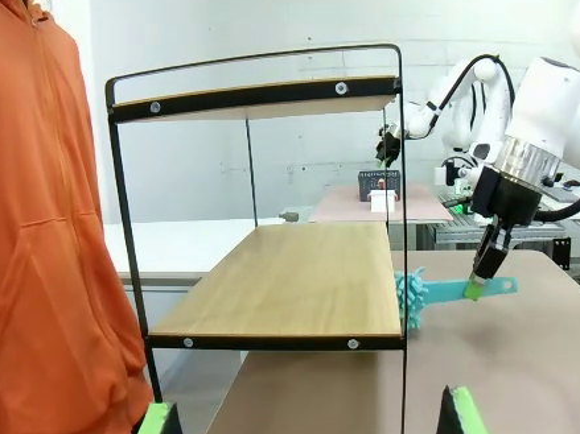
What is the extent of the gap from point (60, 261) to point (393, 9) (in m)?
3.358

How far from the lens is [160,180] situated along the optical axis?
246.0 centimetres

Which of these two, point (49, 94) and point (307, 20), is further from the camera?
point (307, 20)

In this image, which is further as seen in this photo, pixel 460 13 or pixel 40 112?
pixel 460 13

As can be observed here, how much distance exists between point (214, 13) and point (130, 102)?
3431 millimetres

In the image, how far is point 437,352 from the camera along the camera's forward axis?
0.613 m

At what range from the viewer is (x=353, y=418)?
1.576 feet

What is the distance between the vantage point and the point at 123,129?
82.04 inches

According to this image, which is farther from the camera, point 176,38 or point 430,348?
point 176,38

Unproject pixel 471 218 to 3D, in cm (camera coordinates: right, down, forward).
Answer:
(81.0, -0.9, 203.7)

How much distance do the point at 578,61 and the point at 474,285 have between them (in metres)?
3.560

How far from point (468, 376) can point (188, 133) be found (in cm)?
257.8

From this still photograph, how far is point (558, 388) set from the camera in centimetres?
48.7

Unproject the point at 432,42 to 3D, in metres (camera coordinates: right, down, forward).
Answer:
(1.052, -1.321, 3.307)

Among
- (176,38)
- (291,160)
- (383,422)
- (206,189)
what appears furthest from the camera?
(291,160)

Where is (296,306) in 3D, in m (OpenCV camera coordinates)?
(0.006, 0.075, 0.393)

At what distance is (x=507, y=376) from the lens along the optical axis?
530 mm

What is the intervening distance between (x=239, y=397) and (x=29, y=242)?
315 mm

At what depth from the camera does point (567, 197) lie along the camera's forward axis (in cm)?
215.5

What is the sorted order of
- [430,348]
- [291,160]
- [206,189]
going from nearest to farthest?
[430,348], [206,189], [291,160]

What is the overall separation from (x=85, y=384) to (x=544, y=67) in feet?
2.322

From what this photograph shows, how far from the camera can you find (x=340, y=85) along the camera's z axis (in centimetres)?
29.9

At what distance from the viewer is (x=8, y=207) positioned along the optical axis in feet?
1.572
